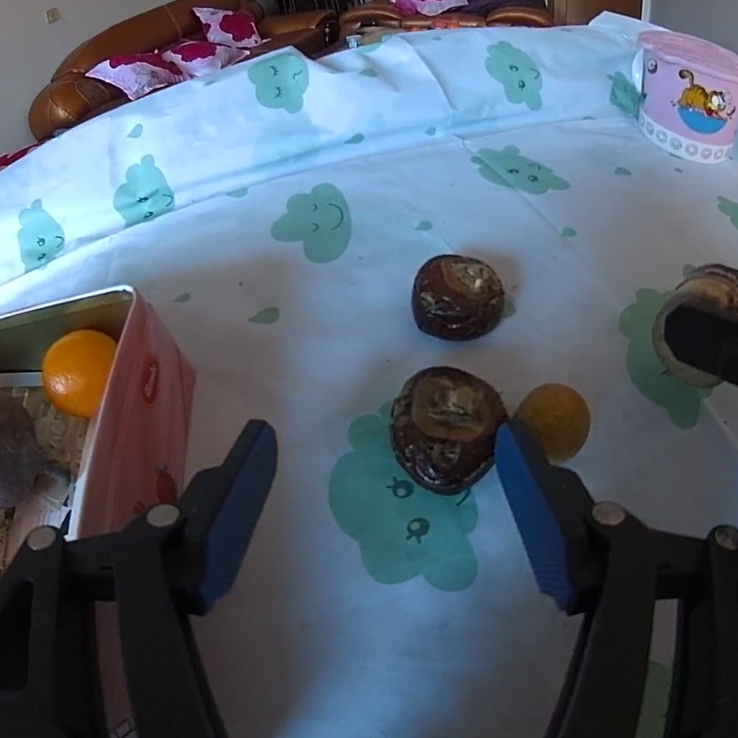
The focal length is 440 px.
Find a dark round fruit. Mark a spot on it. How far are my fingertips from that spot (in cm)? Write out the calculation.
Where the fingertips would meet: at (384, 431), depth ≈ 13.1 cm
Dark round fruit: at (446, 438), depth ≈ 12.2 cm
Ahead = object depth - fingertip depth = 12.2 - 13.1 = -0.9 cm
Right of the fingertips ≈ 1.8 cm
Down from the fingertips ≈ 0.0 cm
Distance = sqrt(ahead^2 + right^2 + down^2) = sqrt((-0.9)^2 + 1.8^2 + 0.0^2) = 2.0 cm
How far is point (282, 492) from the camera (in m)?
0.134
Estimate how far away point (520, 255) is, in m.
0.199
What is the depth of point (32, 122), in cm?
156.1
